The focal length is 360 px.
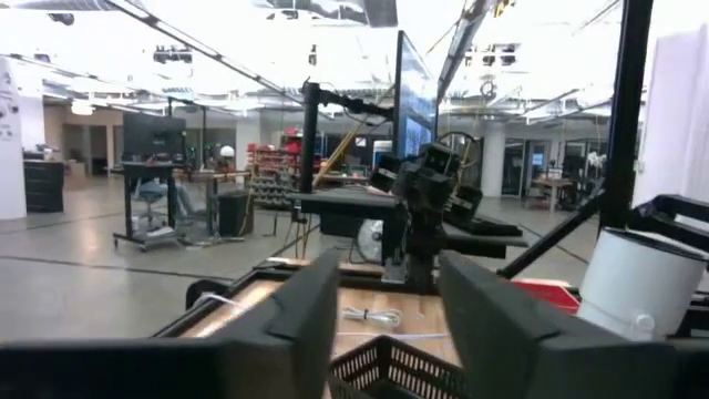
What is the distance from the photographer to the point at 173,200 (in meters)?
3.670

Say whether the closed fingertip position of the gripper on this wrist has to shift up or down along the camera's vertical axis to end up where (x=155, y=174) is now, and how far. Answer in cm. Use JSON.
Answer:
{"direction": "up", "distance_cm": 30.3}

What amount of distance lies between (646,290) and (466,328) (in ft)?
1.387

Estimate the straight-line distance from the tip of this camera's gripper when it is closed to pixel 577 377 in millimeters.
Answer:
64

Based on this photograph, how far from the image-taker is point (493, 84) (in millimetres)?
4424

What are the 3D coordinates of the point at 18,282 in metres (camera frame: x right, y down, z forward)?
(-2.363, 0.548, 2.474)

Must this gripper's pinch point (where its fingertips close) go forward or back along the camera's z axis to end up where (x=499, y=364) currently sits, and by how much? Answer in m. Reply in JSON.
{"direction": "back", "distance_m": 0.040}

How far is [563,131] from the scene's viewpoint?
441.6cm

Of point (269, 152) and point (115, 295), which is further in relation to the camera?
point (269, 152)

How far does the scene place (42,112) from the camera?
4276 millimetres

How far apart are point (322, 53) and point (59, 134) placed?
3472 millimetres

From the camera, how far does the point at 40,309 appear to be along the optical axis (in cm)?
214.0

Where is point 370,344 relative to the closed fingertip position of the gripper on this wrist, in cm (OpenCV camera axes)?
(0.5, 15.2, 32.6)

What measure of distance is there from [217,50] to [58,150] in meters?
2.379

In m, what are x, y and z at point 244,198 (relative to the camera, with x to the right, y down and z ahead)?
(-1.185, -0.045, 3.746)

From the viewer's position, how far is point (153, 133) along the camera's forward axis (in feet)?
11.671

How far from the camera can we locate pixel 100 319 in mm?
2053

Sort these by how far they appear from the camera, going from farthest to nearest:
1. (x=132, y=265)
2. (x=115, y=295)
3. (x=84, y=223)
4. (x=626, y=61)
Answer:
(x=84, y=223) → (x=132, y=265) → (x=115, y=295) → (x=626, y=61)

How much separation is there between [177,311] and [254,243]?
127.1 cm

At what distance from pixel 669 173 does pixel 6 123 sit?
6965 millimetres

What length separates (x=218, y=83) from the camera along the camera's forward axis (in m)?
4.543

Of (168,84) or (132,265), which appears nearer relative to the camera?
(132,265)

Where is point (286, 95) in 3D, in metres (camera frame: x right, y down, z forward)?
(-0.901, -1.354, 4.524)

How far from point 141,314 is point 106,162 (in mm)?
3509

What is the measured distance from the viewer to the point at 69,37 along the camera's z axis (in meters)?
4.242

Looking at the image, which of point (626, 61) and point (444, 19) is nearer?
point (626, 61)

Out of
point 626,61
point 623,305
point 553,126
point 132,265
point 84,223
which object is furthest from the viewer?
point 553,126
